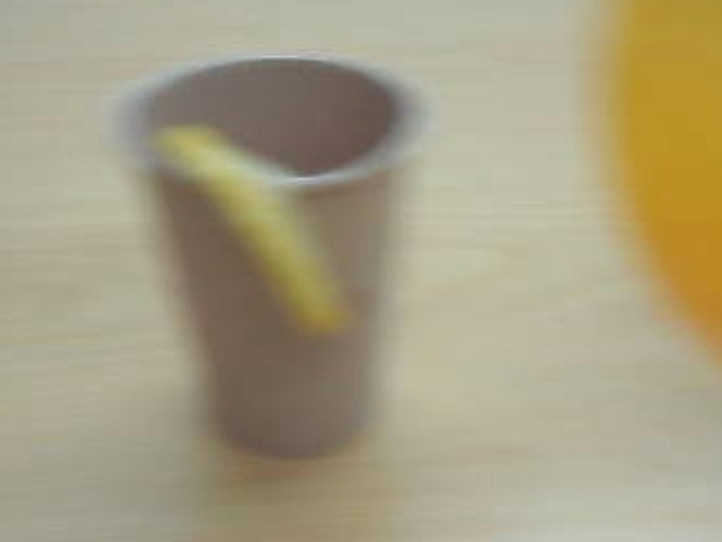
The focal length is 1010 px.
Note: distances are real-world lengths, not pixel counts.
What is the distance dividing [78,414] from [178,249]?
8.2cm

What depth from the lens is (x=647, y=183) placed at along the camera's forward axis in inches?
5.50

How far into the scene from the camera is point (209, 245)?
235mm

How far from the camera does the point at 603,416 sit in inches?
11.80

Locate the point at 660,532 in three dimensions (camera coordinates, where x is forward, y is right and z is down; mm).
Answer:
(262, 79, 69)

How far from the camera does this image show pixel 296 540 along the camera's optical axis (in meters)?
0.257

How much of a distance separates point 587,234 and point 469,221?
45 mm

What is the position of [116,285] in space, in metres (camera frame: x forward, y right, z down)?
(0.355, -0.086, 0.005)

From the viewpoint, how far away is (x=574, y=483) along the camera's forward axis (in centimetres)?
27.7

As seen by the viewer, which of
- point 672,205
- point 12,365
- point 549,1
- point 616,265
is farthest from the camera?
point 549,1

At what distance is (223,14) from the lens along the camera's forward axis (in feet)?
1.892

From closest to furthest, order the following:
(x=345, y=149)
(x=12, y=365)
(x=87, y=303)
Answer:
(x=345, y=149) < (x=12, y=365) < (x=87, y=303)

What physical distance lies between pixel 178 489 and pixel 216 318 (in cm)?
5.4

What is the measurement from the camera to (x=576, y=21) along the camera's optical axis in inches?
22.41

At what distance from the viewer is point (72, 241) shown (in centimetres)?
37.9

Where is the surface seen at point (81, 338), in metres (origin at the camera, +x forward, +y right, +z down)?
(0.328, -0.092, 0.022)

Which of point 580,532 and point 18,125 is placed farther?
point 18,125

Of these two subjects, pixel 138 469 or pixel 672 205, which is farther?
pixel 138 469

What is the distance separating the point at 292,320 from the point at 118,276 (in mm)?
133

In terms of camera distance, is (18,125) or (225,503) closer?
(225,503)

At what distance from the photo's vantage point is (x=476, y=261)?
370 millimetres

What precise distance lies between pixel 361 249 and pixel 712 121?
0.408ft

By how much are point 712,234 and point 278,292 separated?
124 millimetres
